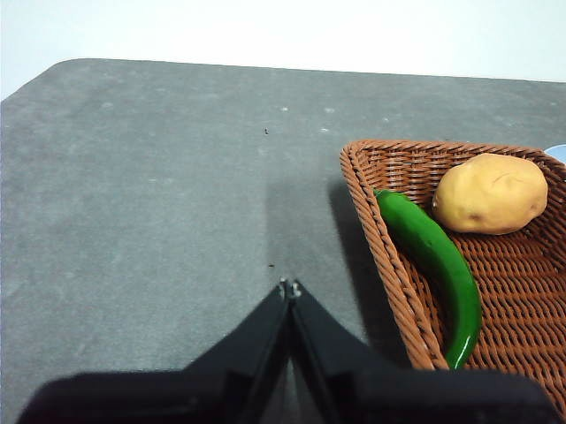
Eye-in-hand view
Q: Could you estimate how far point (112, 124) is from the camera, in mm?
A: about 483 mm
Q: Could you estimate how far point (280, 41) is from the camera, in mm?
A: about 713 mm
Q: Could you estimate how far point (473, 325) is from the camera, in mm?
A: about 236 mm
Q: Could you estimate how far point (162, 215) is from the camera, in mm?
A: about 346 mm
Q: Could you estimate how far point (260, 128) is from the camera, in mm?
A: about 509 mm
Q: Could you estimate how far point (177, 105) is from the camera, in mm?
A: about 549 mm
